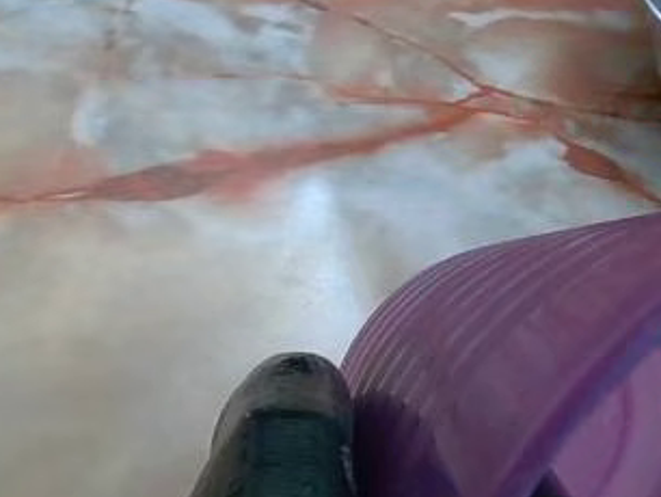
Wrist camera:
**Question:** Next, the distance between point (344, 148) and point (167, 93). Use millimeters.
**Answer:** Somewhere around 64 millimeters.

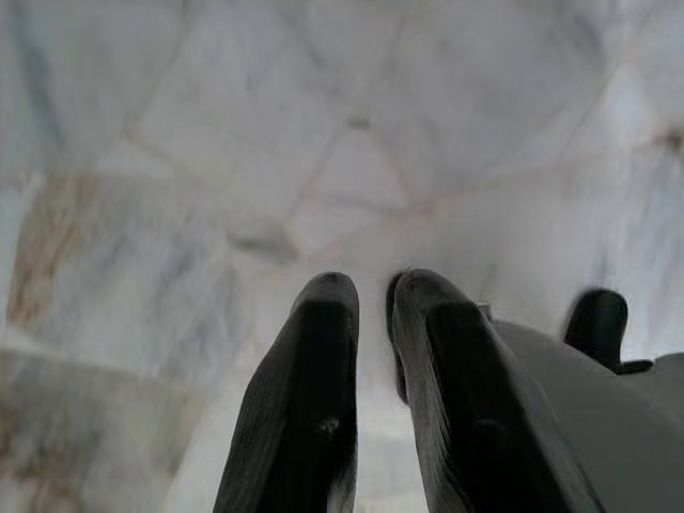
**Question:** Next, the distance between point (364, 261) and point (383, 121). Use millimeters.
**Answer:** Somewhere around 223 millimeters.

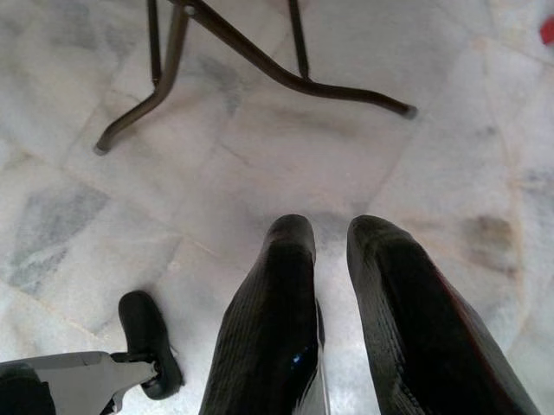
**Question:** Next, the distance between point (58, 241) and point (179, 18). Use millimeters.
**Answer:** Somewhere around 544 millimeters.

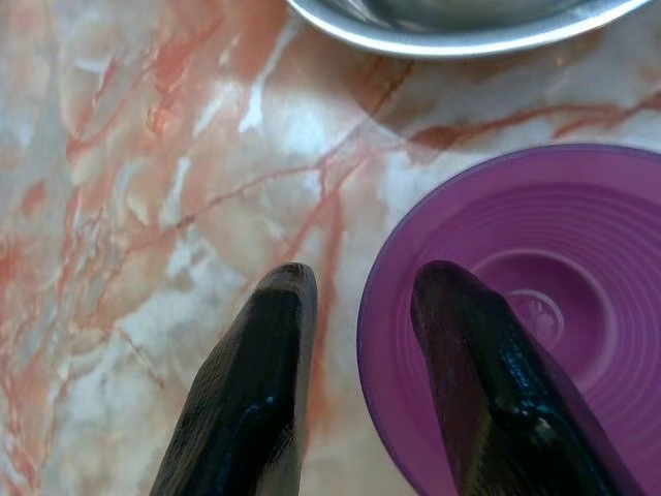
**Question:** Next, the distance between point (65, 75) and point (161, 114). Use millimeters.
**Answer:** Somewhere around 98 millimeters.

